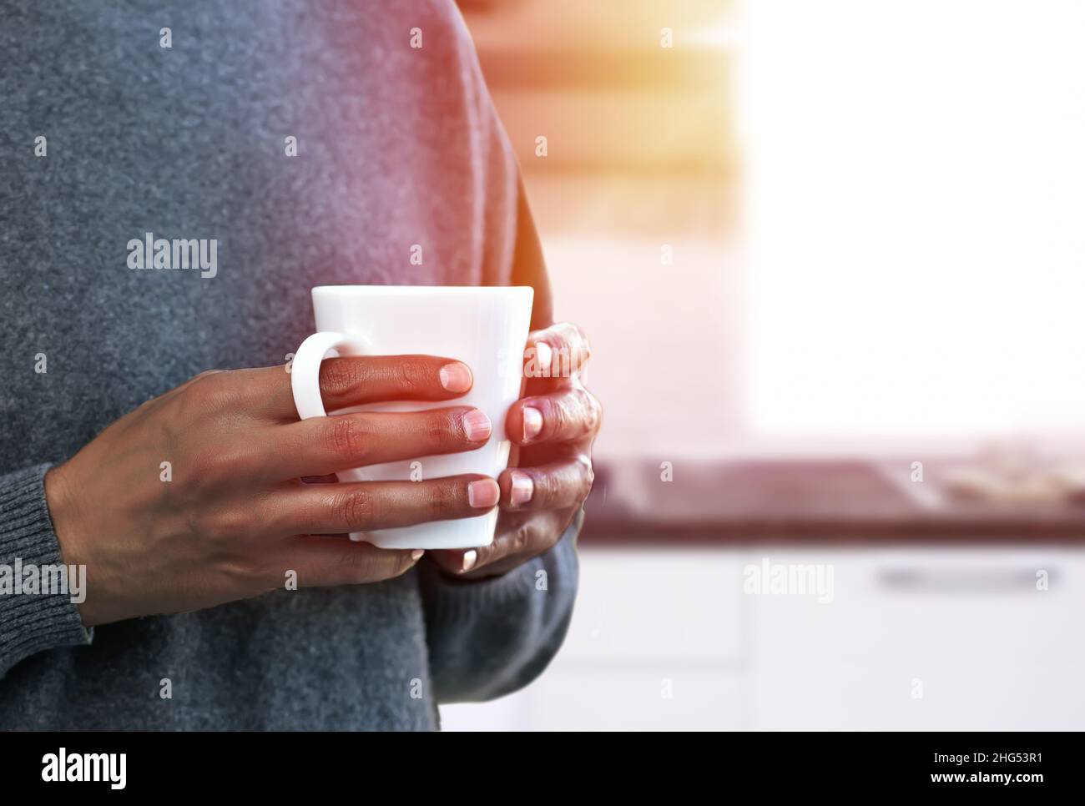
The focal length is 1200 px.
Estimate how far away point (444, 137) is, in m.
0.650
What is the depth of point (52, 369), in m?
0.561
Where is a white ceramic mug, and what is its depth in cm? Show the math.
Location: (423, 333)
Edge pixels: (401, 285), (462, 548)
Size in pixels = √((462 - 401)² + (548 - 285)²) = 270 px
True size ≈ 10.5 cm
Distance = focal length · true size / size in pixels = 1200 · 10.5 / 270 = 46.7 cm
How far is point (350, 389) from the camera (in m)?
0.452
